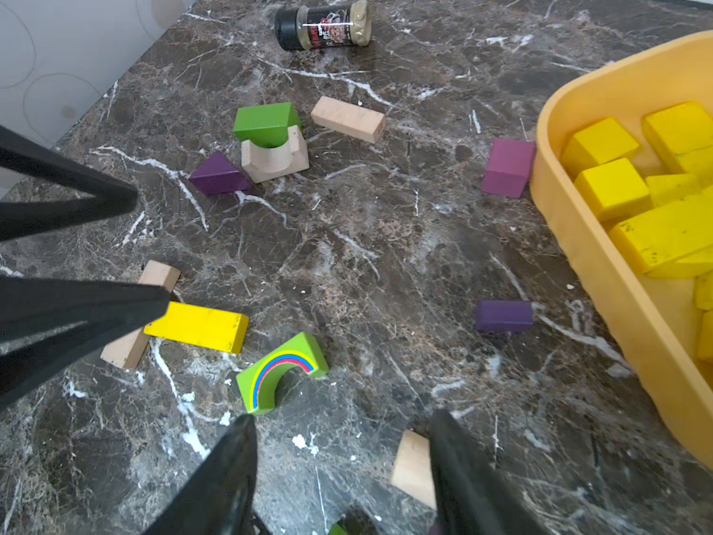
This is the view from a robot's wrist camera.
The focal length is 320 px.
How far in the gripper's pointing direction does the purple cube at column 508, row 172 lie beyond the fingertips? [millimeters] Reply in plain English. The approach depth from the fingertips to the purple cube at column 508, row 172 is about 179 millimeters.
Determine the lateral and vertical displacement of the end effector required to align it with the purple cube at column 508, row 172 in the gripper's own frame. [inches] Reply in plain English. Aligning the claw with the purple cube at column 508, row 172 in the gripper's frame takes 4.9 inches to the right and 1.0 inches up.
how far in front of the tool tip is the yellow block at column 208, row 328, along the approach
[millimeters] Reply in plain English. Looking down the gripper's axis, the fingertips are behind the yellow block at column 208, row 328 by 148 millimeters.
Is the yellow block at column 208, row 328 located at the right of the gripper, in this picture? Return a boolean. False
